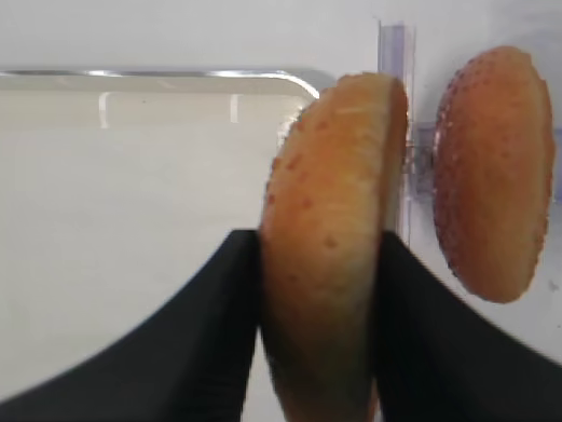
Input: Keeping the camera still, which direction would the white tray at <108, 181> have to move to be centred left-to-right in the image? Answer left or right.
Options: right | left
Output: right
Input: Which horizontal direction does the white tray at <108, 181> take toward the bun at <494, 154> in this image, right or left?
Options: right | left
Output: right
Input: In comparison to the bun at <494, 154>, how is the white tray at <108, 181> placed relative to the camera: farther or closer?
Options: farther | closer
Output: farther
